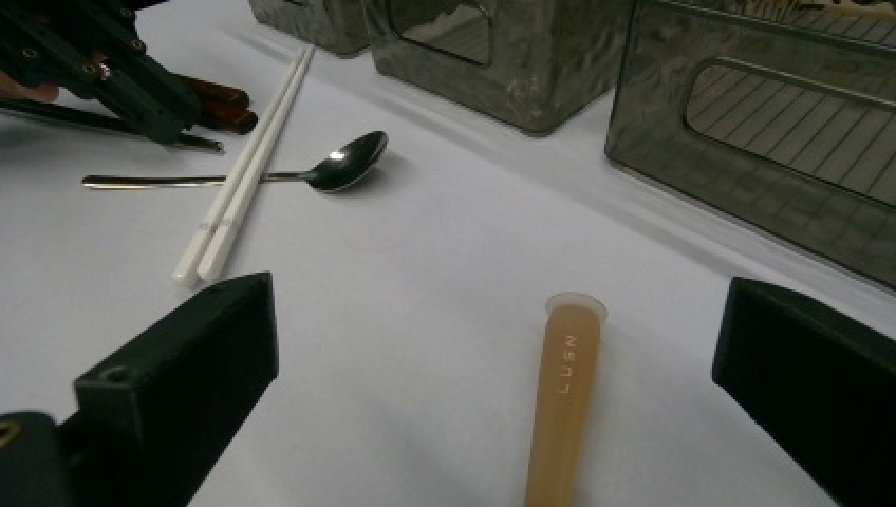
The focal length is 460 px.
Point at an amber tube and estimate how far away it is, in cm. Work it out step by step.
Pixel: (567, 412)
Opposite edges: (538, 398), (590, 403)
Apparent span = √((590 - 538)² + (403 - 398)²) = 52 px
Real span ≈ 1.5 cm
Distance = focal length · real span / apparent span = 460 · 1.5 / 52 = 13.3 cm
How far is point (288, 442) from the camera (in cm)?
14.8
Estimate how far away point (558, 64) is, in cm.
22.5
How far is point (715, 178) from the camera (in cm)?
19.1
